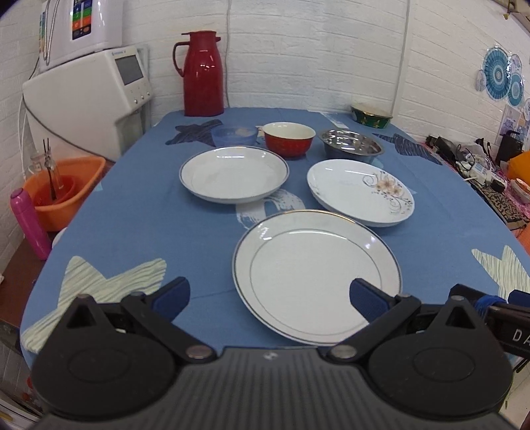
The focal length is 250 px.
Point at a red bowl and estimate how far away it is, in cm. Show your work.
Location: (288, 139)
Edge pixels: (264, 137), (311, 142)
Apparent span = sqrt((311 - 264)^2 + (142 - 137)^2) = 47 px
Actual span ≈ 9.1 cm
Depth = focal length * actual span / apparent span = 250 * 9.1 / 47 = 48.4 cm
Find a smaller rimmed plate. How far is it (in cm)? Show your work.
Location: (231, 175)
Edge pixels: (180, 181), (288, 169)
Apparent span = sqrt((288 - 180)^2 + (181 - 169)^2) = 109 px
Actual span ≈ 17.2 cm
Depth = focal length * actual span / apparent span = 250 * 17.2 / 109 = 39.4 cm
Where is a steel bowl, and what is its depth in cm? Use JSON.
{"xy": [341, 139], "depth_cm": 52.4}
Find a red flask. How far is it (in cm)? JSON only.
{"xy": [201, 73], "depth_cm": 64.8}
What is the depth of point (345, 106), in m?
0.866
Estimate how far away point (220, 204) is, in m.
0.360
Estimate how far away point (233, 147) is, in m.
0.453
